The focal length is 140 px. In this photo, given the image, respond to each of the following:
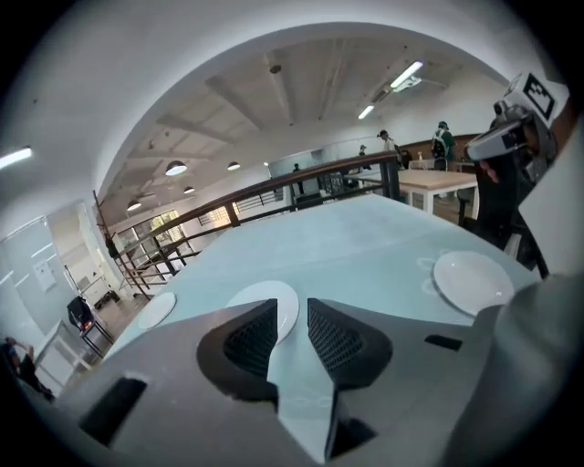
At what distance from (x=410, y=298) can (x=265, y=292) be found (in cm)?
25.5

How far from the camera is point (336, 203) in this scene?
75.0cm

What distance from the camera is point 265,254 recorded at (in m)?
0.431

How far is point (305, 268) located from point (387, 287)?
0.570ft

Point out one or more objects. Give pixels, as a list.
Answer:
- small plate (156, 310)

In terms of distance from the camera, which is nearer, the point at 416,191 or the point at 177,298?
the point at 177,298

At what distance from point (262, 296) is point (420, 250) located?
1.140 ft

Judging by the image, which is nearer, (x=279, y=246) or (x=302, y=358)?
(x=302, y=358)

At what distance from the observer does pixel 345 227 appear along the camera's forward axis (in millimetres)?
446

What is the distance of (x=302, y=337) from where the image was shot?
0.163 m

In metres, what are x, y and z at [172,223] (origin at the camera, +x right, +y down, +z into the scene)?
(-1.214, -0.079, 1.148)

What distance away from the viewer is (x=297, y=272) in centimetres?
30.4

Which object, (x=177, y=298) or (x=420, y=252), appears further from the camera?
(x=177, y=298)

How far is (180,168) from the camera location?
252.5cm

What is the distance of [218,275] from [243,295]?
16.5cm

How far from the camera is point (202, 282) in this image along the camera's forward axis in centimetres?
36.8

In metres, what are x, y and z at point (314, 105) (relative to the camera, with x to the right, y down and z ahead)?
(0.806, -4.577, 3.911)

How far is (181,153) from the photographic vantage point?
3.910m
